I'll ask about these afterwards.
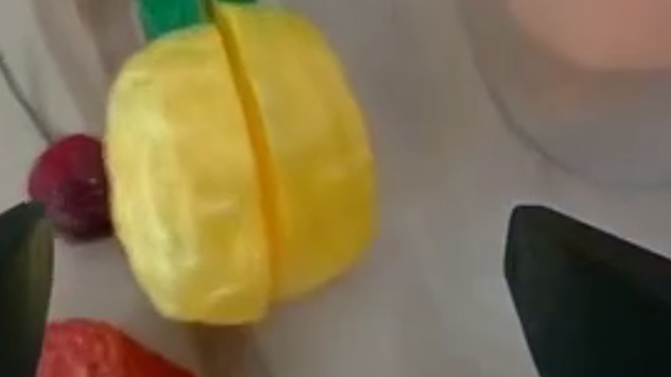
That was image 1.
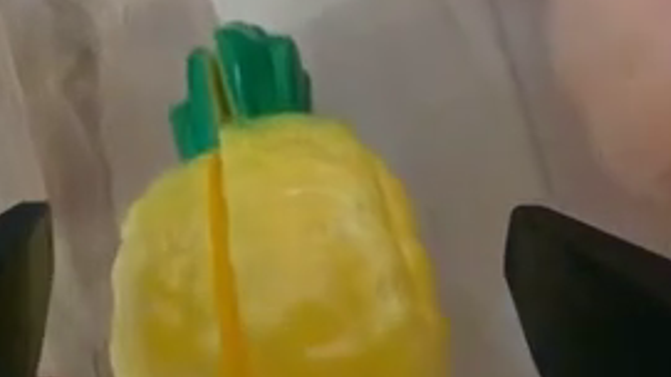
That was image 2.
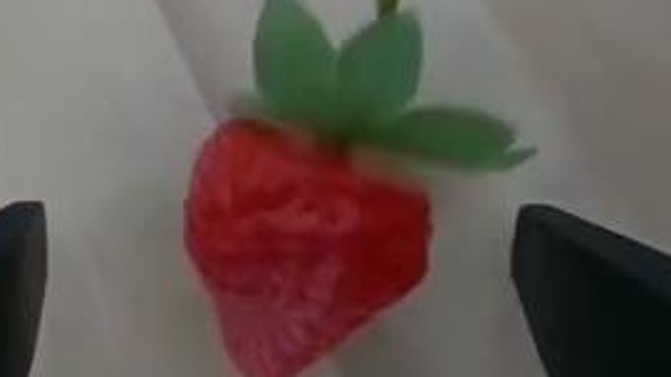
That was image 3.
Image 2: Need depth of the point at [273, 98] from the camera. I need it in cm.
13.0
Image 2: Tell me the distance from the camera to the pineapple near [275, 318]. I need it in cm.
10.2
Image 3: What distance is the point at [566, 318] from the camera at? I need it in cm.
10.1
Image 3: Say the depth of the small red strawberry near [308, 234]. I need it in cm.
9.8
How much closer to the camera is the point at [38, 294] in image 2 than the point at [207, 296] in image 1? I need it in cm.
3.7
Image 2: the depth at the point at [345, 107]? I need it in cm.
15.7
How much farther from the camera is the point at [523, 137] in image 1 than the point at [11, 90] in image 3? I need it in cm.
5.2
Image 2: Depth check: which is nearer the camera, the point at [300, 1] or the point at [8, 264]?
point at [8, 264]
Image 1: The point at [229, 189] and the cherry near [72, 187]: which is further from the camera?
cherry near [72, 187]
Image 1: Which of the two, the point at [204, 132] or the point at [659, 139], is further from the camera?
point at [659, 139]
